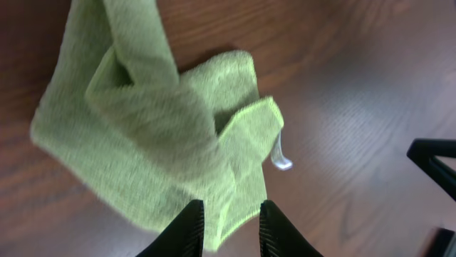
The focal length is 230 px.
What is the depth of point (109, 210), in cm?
17.4
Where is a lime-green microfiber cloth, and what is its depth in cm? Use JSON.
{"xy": [162, 135], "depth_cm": 13.0}
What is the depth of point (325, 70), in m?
0.299
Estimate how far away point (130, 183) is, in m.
0.162
